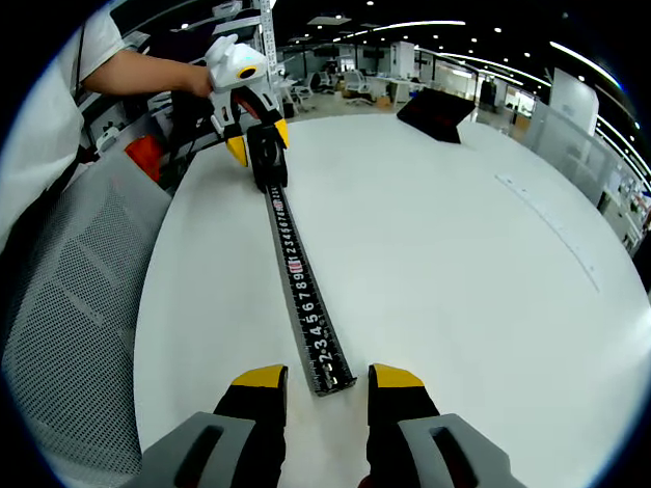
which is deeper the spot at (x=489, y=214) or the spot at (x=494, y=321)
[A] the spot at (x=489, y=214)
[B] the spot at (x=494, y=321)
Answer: A
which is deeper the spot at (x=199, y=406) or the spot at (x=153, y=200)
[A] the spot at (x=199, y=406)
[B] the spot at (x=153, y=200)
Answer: B
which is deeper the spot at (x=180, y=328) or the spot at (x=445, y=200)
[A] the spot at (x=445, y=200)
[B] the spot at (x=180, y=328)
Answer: A
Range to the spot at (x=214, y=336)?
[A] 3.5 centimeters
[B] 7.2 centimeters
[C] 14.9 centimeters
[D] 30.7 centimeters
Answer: C
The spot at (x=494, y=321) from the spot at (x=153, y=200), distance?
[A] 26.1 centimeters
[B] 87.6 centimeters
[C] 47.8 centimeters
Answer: C
